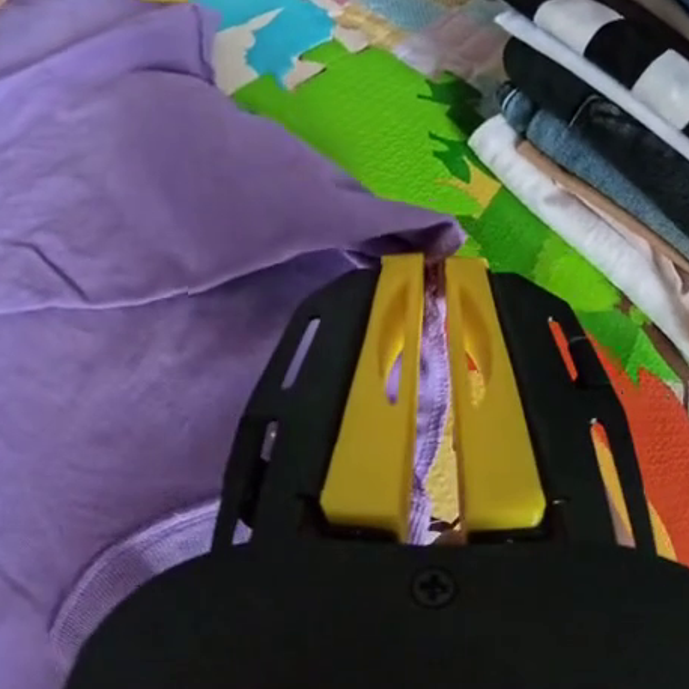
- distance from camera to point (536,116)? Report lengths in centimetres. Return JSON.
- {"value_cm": 29.0}
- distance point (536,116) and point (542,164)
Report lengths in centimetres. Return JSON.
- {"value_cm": 4.4}
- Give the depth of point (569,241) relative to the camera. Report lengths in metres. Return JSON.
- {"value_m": 0.332}
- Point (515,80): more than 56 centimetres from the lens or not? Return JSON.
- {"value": false}
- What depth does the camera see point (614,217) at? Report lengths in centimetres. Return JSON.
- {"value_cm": 29.8}
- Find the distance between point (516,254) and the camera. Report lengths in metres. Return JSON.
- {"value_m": 0.330}
